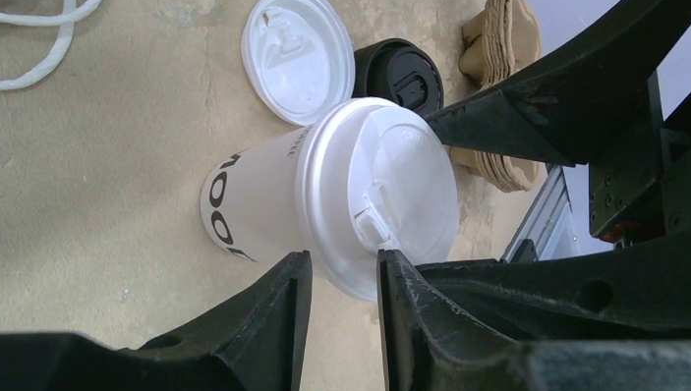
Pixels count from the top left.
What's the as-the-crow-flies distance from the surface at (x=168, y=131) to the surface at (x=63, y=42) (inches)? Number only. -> 2.3
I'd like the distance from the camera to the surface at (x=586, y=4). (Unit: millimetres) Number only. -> 552
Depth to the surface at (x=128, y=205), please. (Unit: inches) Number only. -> 8.5
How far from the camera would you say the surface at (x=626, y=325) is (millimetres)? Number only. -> 91
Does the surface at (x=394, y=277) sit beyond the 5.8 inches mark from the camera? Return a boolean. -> false
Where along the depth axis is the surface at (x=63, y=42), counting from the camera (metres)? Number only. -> 0.195
